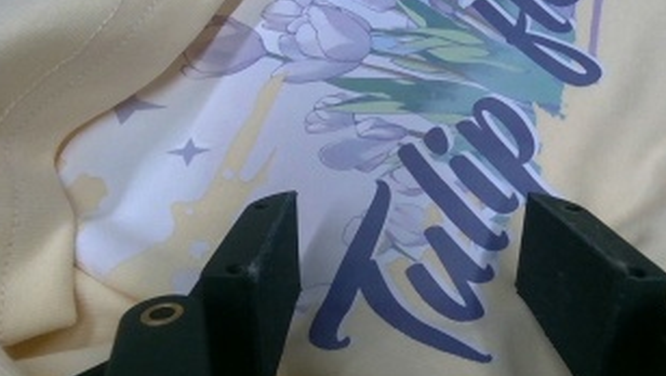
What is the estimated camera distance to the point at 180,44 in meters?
0.135

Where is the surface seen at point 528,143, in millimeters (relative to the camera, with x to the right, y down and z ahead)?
(52, -12, 120)

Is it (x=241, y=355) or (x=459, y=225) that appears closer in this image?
(x=241, y=355)

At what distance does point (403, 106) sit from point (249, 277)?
75 mm

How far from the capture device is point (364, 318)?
107 mm

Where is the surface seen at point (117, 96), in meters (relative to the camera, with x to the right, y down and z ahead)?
(-0.058, -0.025, 0.132)

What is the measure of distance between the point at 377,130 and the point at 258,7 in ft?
0.175

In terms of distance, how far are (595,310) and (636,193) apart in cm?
6.2

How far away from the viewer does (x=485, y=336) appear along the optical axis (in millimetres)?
104

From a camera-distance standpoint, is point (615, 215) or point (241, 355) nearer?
point (241, 355)

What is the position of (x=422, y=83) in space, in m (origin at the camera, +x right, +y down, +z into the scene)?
(0.025, -0.029, 0.129)

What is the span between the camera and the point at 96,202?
12.5 centimetres

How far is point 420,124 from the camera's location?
124 mm

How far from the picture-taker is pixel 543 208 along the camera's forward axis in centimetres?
8.2

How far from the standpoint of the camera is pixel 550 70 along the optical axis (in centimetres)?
12.8

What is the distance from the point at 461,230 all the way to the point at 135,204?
0.083 meters

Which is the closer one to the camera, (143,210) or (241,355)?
(241,355)

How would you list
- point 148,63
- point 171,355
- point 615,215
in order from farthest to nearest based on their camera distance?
point 148,63 > point 615,215 > point 171,355

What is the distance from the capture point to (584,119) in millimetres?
122

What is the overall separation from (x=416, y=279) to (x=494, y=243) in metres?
0.021

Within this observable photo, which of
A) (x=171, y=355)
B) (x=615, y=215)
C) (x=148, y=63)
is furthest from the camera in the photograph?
(x=148, y=63)

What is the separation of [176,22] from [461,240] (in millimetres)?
96

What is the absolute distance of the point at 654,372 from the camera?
65 millimetres
